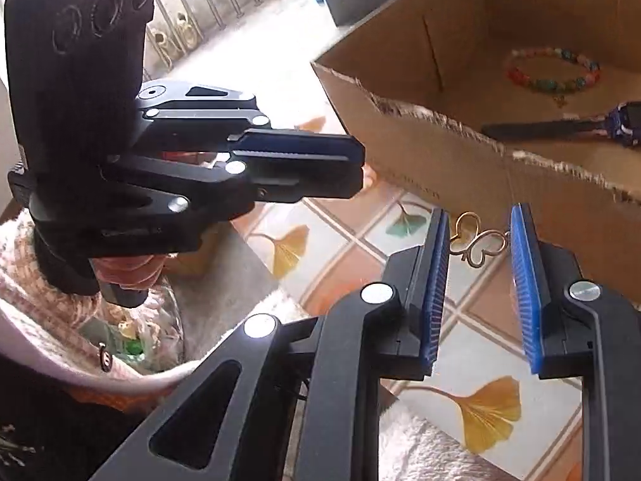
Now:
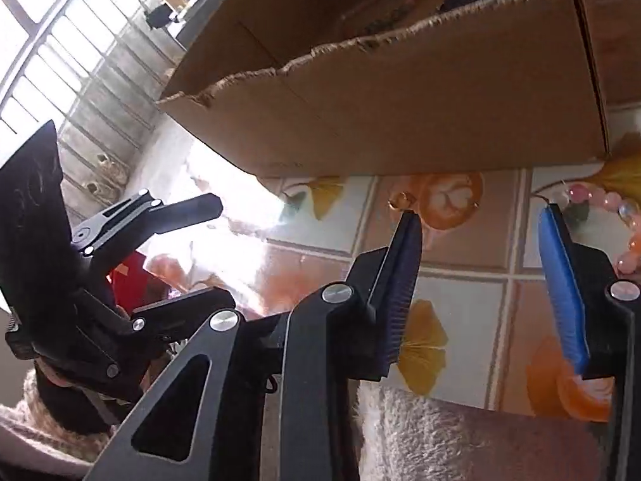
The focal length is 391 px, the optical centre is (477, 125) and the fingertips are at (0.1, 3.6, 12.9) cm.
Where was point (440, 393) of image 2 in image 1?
[489, 456]
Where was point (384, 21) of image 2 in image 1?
[561, 85]
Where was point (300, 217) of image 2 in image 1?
[411, 240]
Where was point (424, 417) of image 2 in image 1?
[455, 462]
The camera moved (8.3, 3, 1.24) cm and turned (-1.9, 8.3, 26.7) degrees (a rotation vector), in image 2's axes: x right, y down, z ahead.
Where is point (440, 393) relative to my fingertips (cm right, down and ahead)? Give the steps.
Same point in image 1: (489, 456)
Lens distortion: too large to triangulate
Depth ~ 15.4 cm
Right of the camera ~ -1.8 cm
Down from the camera ~ 12.8 cm
Offset = (right, down, depth) - fingertips = (-1.8, 12.8, 15.4) - (0.1, 3.6, 12.9) = (-1.9, 9.2, 2.5) cm
Would closing now pinch that exact spot? no
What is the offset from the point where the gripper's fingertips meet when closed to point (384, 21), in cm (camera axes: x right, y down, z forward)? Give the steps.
Same point in image 1: (561, 85)
Lens distortion: small
Without the rotation = (561, 85) rotated by (1.9, -8.3, -26.7) degrees = (476, 53)
Shift in x = 476 - 384 = 92 px
Pixels from centre = 476 - 477 = -1 px
Depth = (focal length * move right - pixels from centre * move ahead) / shift = (391 * 8.3 - (-1) * 1.24) / 92 = (3245.3 - (-1.24)) / 92 = 3246.54 / 92 = 35.3 cm
Right of the camera ~ -8.8 cm
Down from the camera ~ -9.9 cm
Offset = (right, down, depth) - fingertips = (-8.8, -9.9, 35.3) - (0.1, 3.6, 12.9) = (-8.9, -13.5, 22.4) cm
Would closing now pinch that exact spot? no
